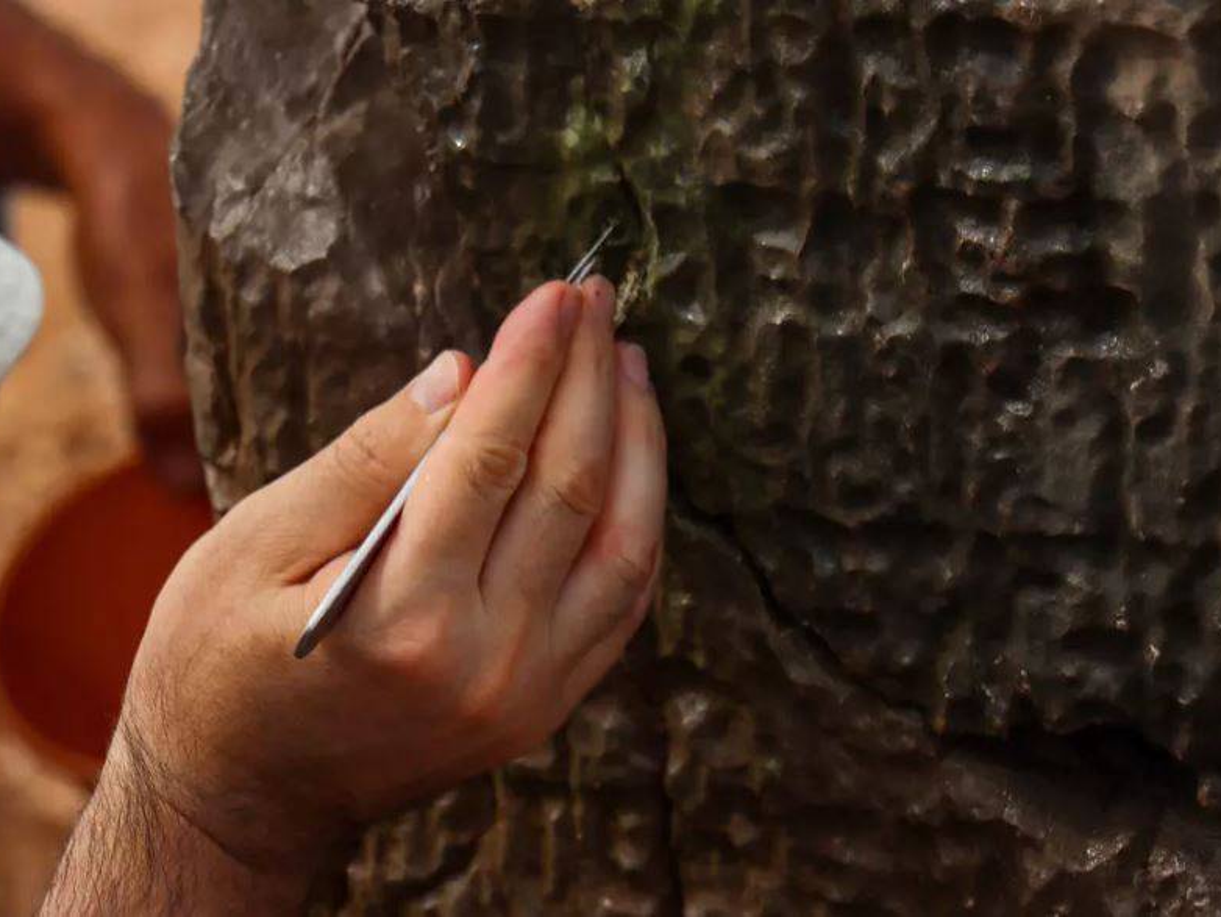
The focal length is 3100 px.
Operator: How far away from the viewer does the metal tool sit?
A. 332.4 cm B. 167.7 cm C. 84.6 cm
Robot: C
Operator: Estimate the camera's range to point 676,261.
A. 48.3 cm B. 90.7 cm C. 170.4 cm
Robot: B
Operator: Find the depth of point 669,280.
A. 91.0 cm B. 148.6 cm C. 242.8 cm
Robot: A
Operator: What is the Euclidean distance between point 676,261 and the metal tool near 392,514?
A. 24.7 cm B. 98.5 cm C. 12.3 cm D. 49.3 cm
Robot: C
